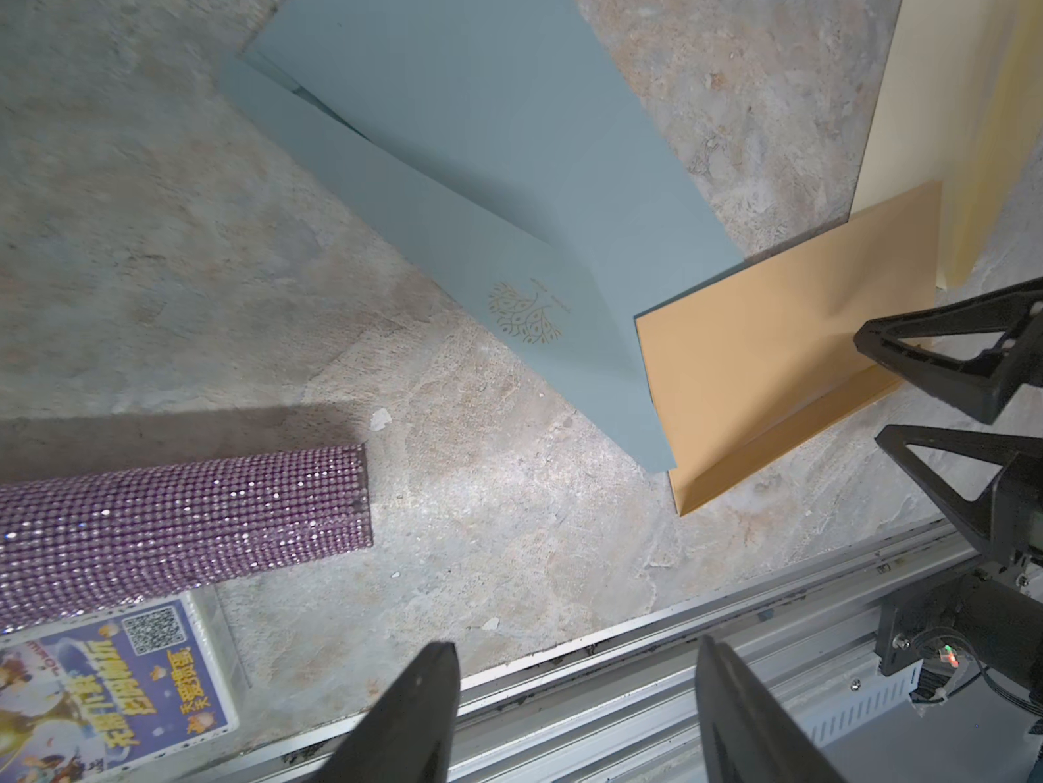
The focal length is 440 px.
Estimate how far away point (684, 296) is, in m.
0.21
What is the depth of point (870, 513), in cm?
32.4
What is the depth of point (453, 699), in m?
0.09
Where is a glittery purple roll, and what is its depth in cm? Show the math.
Location: (91, 542)
Edge pixels: (155, 467), (170, 594)
Span in pixels = sqrt((170 - 155)^2 + (594 - 467)^2) = 128 px
Actual span ≈ 3.7 cm
Depth = focal length * actual span / span in pixels = 440 * 3.7 / 128 = 12.7 cm
